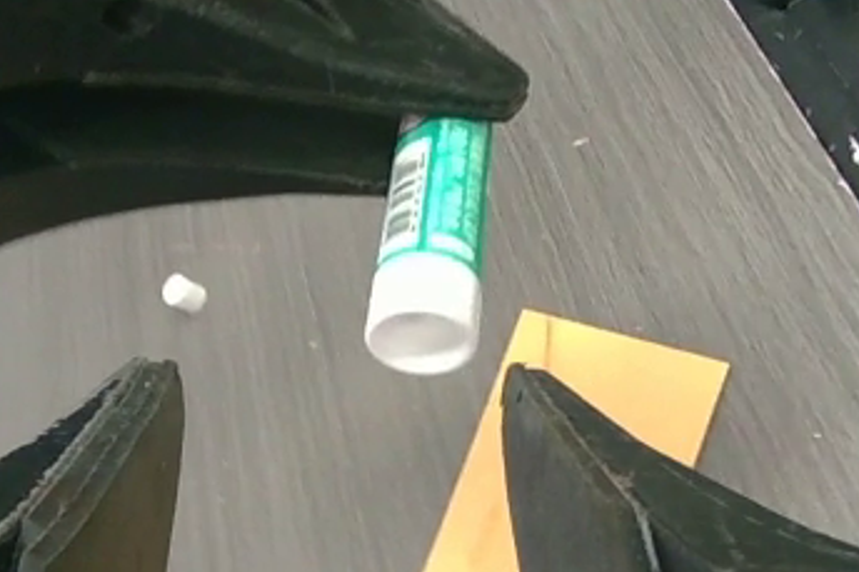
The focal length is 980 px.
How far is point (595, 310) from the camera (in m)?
0.468
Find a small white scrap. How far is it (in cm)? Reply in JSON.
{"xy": [181, 293], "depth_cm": 65.6}
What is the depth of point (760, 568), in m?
0.073
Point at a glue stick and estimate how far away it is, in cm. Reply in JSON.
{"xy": [425, 300], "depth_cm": 16.3}
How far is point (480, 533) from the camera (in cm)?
46.2
